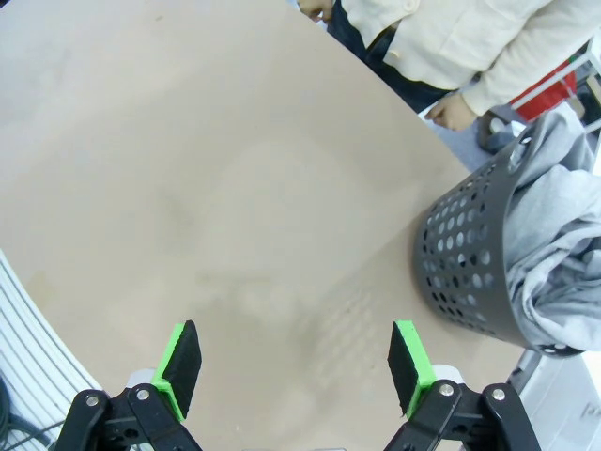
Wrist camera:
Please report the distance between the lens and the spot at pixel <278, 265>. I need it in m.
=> 0.402 meters
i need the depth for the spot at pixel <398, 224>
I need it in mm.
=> 445 millimeters
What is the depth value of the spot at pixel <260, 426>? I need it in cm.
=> 36.3 centimeters
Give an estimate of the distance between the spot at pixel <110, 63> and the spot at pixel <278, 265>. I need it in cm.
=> 38.1 centimeters
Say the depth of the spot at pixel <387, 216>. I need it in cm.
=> 44.3 centimeters
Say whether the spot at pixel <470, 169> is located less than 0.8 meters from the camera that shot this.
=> No
